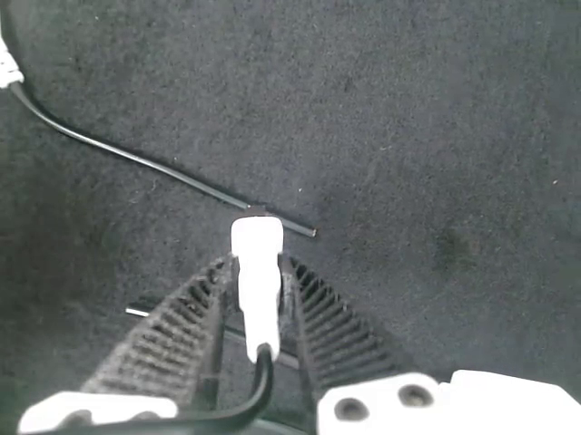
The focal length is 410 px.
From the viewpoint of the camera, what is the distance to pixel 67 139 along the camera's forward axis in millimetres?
163

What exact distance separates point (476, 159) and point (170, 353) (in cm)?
14.4

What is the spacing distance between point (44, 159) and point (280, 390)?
13.6 centimetres

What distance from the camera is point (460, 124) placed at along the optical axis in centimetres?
17.1

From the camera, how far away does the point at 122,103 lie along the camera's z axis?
0.163 meters

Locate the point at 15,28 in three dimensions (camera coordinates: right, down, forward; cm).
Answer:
(-10.3, -7.0, 15.8)

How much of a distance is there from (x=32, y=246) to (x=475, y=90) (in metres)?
0.191

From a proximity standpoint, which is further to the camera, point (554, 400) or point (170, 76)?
point (554, 400)

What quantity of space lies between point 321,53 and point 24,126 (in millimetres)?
120

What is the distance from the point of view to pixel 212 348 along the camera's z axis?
92 millimetres

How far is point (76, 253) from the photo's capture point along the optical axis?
0.551 feet

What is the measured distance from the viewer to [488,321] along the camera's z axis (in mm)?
181

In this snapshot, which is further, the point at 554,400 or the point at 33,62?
the point at 554,400

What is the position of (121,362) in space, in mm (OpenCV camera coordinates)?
(-34, 31, 86)

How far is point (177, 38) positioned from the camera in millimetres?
161

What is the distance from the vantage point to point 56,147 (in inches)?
6.42

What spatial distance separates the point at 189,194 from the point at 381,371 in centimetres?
10.9

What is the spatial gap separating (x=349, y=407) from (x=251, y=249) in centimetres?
6.1

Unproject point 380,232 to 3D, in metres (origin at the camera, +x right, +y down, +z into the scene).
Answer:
(0.040, 0.009, 0.174)

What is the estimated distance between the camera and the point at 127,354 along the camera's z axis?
87 millimetres
